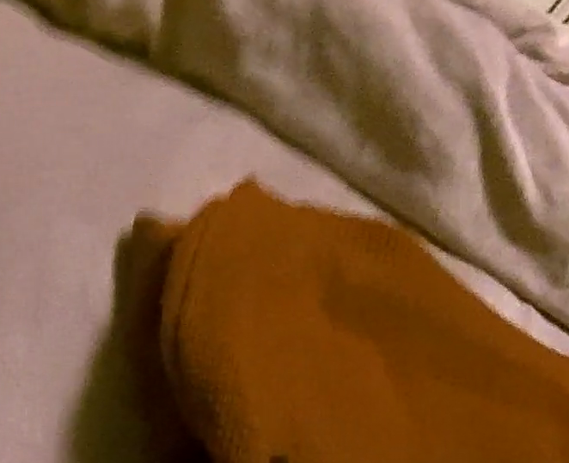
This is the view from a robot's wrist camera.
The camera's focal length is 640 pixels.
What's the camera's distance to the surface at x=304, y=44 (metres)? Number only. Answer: 0.395
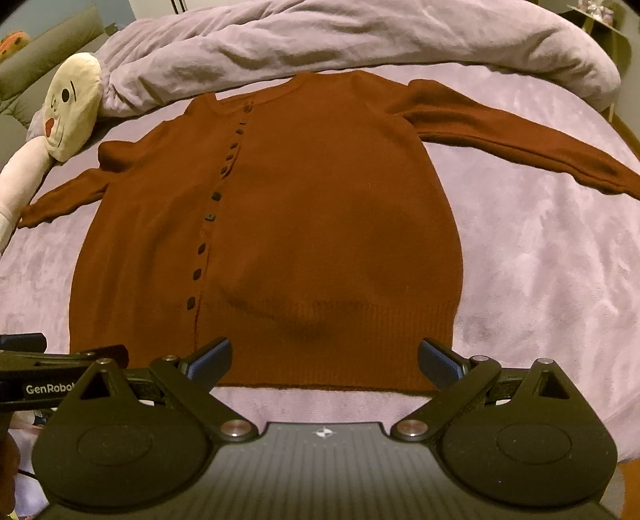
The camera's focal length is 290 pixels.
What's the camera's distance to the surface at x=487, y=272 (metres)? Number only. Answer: 0.224
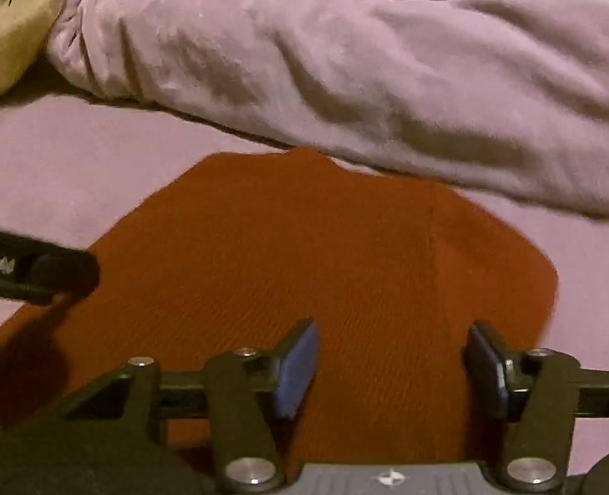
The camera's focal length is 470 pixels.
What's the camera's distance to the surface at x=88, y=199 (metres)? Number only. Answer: 0.366
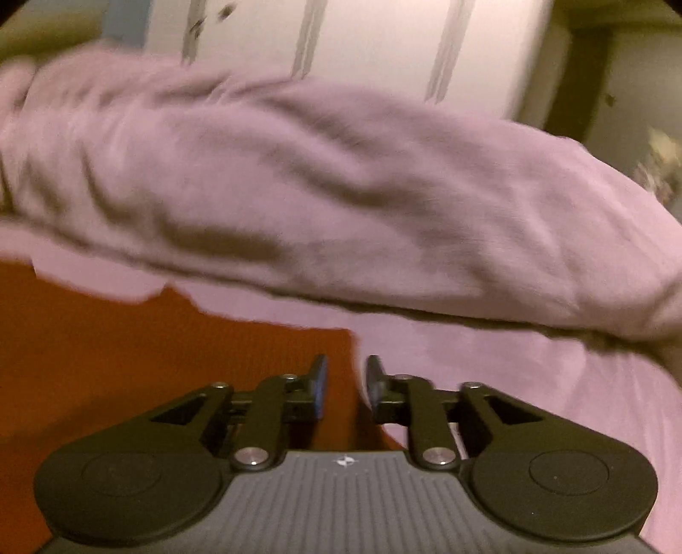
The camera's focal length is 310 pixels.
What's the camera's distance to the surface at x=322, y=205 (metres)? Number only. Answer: 0.241
